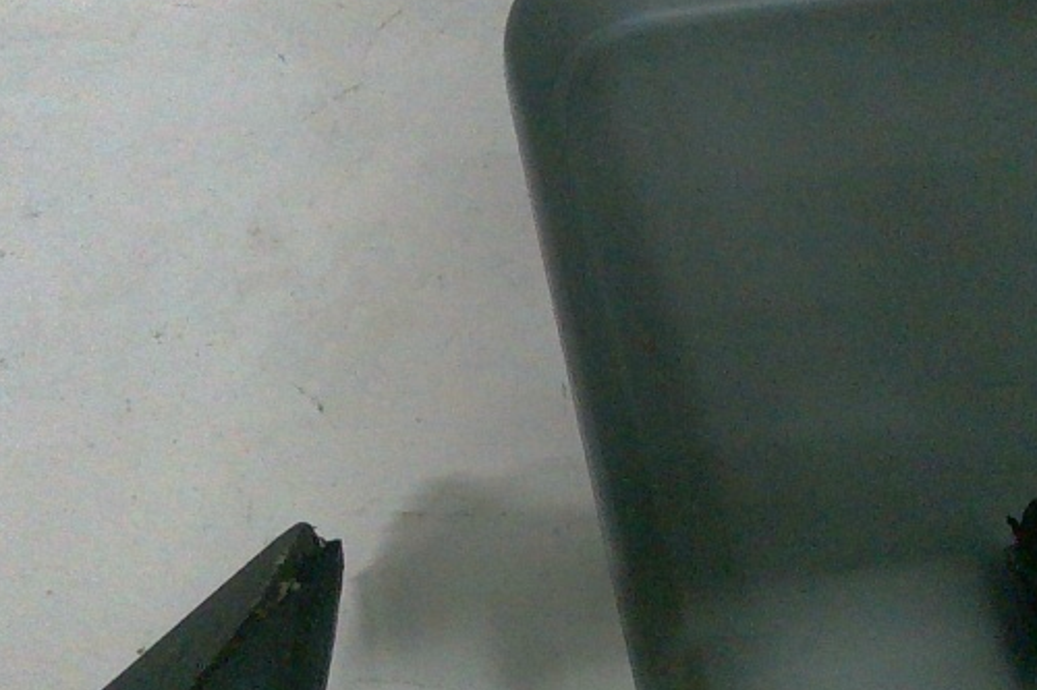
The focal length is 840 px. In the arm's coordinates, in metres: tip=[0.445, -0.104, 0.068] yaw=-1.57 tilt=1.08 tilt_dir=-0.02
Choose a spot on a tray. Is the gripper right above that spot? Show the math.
Tray: at (909, 255)
Going straight down, the gripper lands at: (657, 551)
Offset right in the picture: about 0.042 m
Offset up in the picture: about 0.047 m
Picture right, in the arm's axes = (cos(yaw), sin(yaw)) = (cos(-1.57), sin(-1.57)) = (0.001, -1.000)
Picture up, in the arm's axes = (-sin(yaw), cos(yaw)) = (1.000, 0.001)
Move = offset right * picture right + offset up * picture up = 0.042 * (0.001, -1.000) + 0.047 * (1.000, 0.001) = (0.047, -0.042) m
Goal = tip + move = (0.445, -0.104) + (0.047, -0.042) = (0.492, -0.146) m
Length of the move = sqrt(0.047^2 + (-0.042)^2) = 0.063 m
Lined up (within 0.02 m)? 0.063 >= 0.02, so no
